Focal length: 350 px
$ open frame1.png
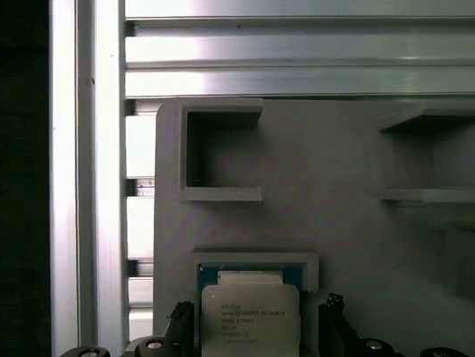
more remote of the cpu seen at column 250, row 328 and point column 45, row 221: point column 45, row 221
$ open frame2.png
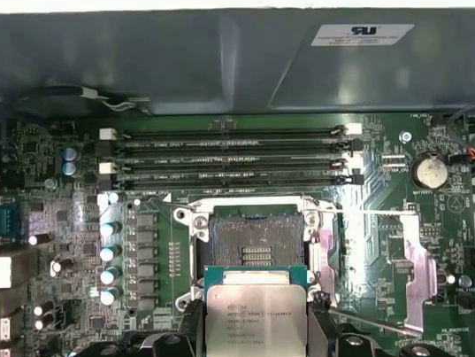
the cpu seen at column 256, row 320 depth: 14.9 centimeters
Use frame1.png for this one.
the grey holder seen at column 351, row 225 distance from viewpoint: 16.9 centimeters
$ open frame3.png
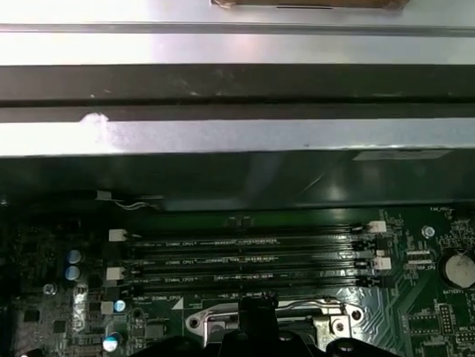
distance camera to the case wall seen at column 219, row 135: 7.0 centimeters
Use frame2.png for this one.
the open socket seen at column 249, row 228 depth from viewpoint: 22.1 centimeters
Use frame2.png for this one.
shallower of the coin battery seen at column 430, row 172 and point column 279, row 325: point column 279, row 325
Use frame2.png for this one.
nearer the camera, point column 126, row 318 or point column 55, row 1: point column 55, row 1
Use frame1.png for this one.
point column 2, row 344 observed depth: 98.0 centimeters
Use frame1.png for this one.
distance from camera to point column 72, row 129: 17.1 centimeters
